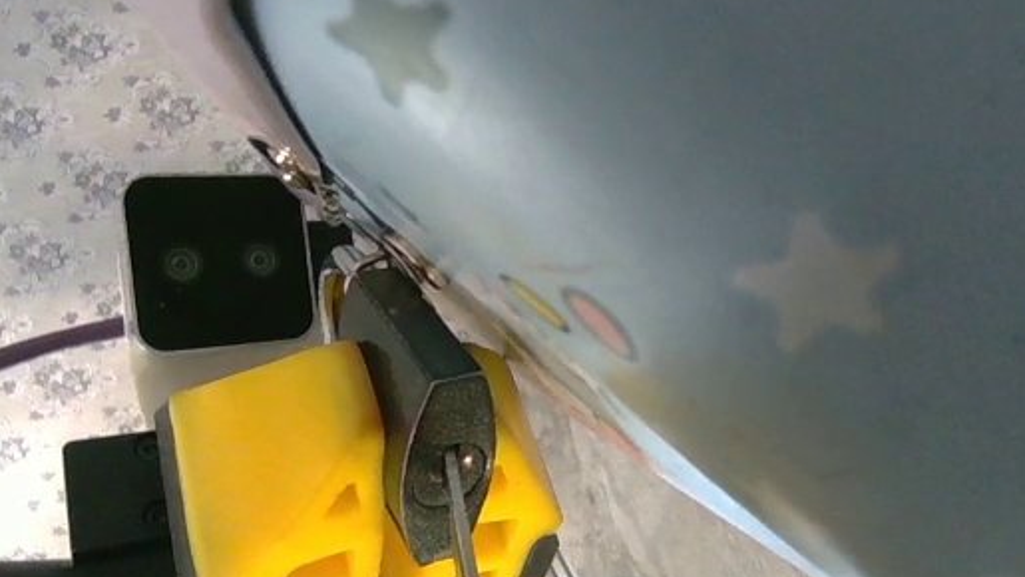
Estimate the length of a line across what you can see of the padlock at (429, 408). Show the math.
Actual span ≈ 1.5 cm
Opposite edges: (384, 422), (491, 390)
Span in pixels = √((491 − 384)² + (422 − 390)²) = 112 px
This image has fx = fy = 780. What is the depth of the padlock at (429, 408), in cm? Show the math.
Distance from the camera = focal length × actual span / span in pixels = 780 × 1.5 / 112 = 10.4 cm
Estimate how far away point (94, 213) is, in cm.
67.7
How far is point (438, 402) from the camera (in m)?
0.095
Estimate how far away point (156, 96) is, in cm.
66.7
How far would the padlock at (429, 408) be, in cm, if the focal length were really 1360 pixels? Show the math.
Distance from the camera = focal length × actual span / span in pixels = 1360 × 1.5 / 112 = 18.2 cm
